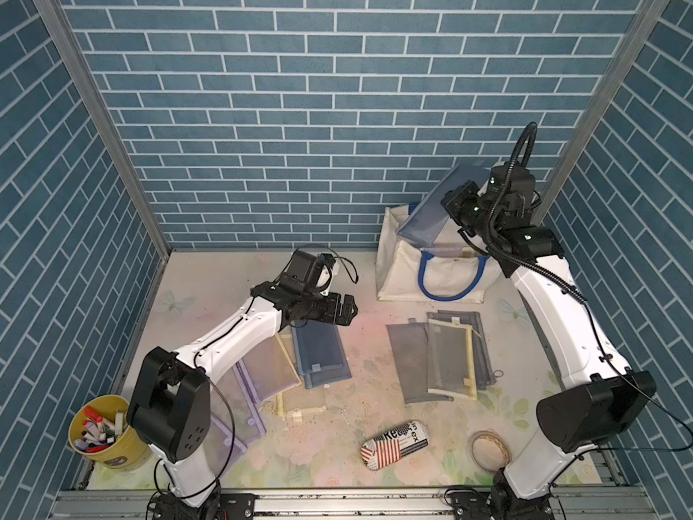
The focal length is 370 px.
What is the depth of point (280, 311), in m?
0.609
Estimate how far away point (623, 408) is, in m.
0.481
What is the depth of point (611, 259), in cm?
86.5
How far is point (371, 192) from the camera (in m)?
1.111
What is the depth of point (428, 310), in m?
1.086
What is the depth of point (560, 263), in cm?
53.3
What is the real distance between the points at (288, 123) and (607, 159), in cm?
77.4
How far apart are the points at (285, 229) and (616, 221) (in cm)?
88.0
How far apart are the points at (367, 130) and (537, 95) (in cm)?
40.9
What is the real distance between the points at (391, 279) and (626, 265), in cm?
53.3
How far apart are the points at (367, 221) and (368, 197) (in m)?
0.098
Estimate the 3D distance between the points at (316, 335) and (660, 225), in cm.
78.7
